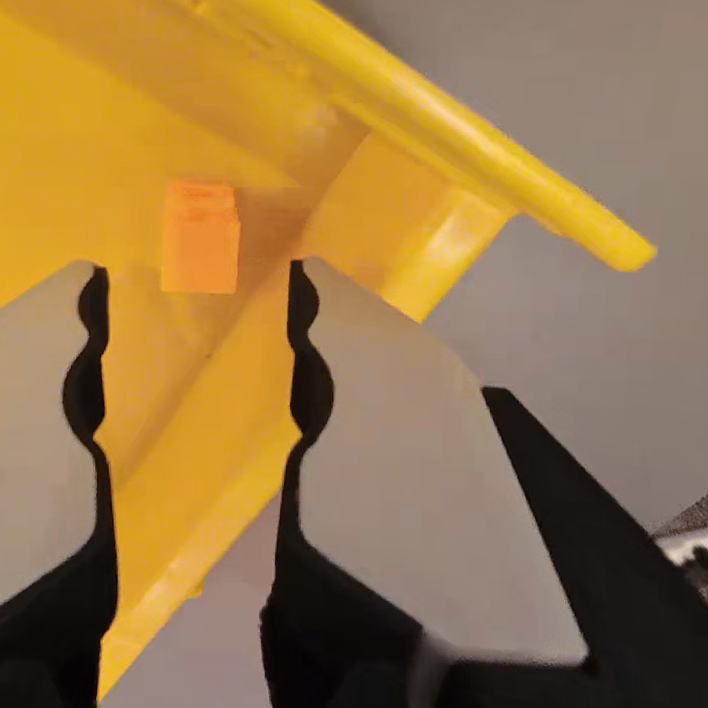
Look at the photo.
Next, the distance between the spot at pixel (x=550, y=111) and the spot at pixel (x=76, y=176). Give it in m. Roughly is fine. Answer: Approx. 0.13 meters
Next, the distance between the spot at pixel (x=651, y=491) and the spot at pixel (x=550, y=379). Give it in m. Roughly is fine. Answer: Approx. 0.07 meters
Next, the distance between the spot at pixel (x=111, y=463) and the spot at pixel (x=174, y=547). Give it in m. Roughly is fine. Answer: Approx. 0.05 meters
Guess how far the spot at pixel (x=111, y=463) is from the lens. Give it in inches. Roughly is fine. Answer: Approx. 9 inches
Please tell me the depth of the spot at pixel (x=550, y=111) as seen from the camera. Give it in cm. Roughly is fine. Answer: Approx. 19 centimeters
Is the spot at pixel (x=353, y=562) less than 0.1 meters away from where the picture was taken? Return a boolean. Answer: True
